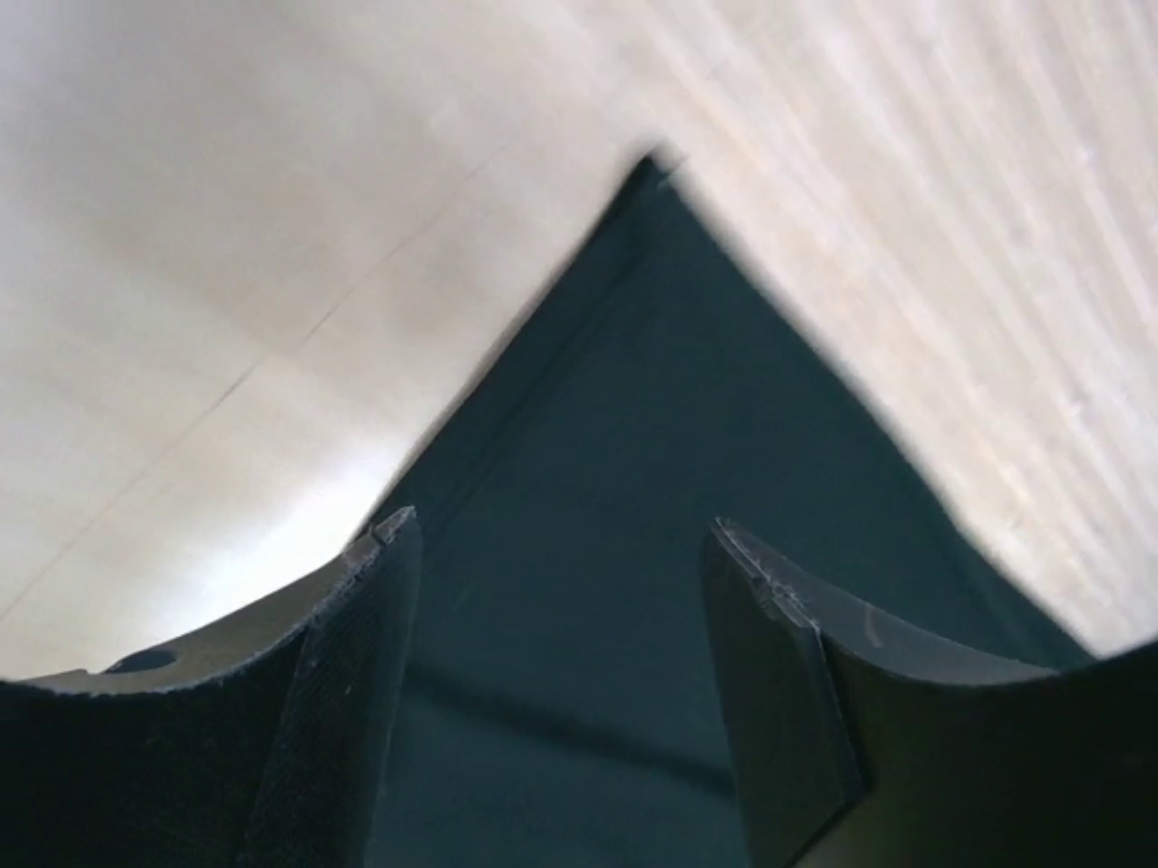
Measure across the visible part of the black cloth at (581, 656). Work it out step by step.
Real span ≈ 24.1 cm
Edge pixels: (377, 834), (864, 410)
Span in pixels = √((864 − 377)² + (834 − 410)²) = 646 px
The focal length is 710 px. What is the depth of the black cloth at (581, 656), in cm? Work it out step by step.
Distance = focal length × real span / span in pixels = 710 × 24.1 / 646 = 26.5 cm
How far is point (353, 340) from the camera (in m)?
0.196
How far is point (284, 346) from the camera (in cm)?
18.9
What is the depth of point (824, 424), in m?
0.276
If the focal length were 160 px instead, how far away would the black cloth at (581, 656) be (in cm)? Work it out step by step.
Distance = focal length × real span / span in pixels = 160 × 24.1 / 646 = 6.0 cm
